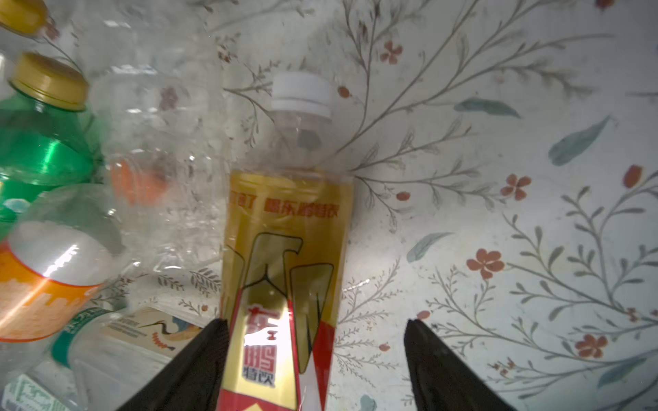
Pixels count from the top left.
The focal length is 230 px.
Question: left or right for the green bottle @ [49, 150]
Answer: left

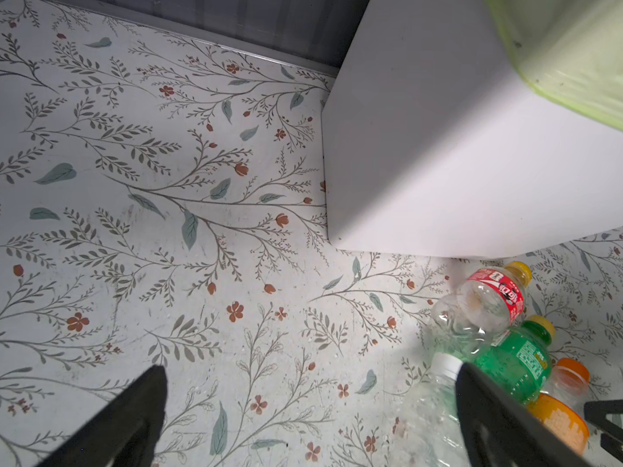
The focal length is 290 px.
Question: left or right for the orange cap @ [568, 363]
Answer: right

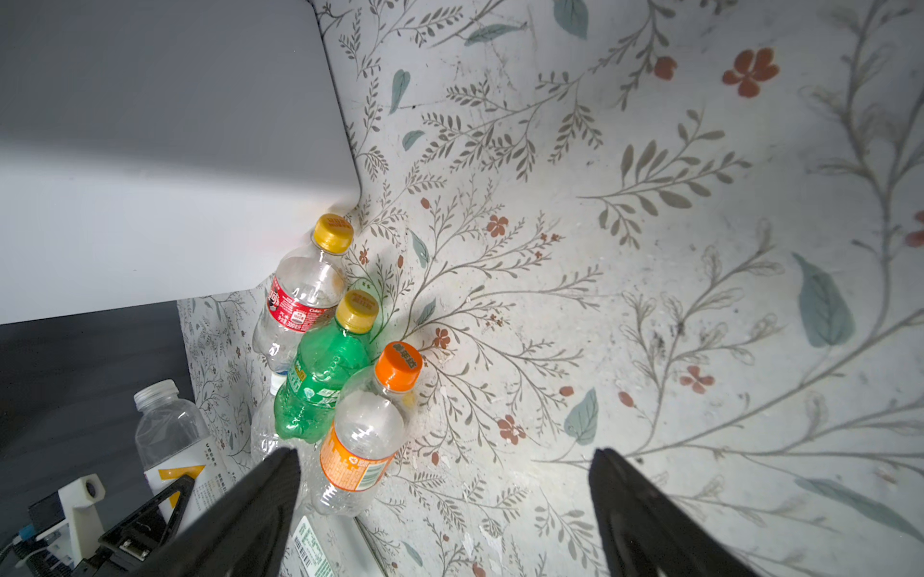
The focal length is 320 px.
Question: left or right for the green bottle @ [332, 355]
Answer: left

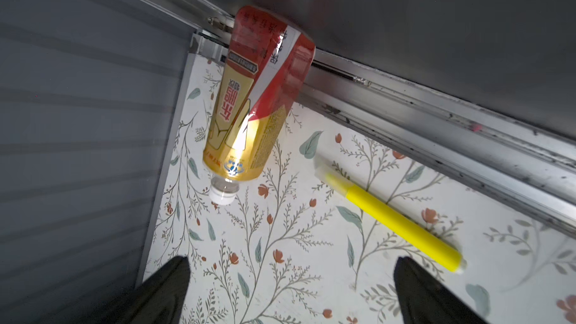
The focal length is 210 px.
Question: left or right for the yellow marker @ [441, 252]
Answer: right

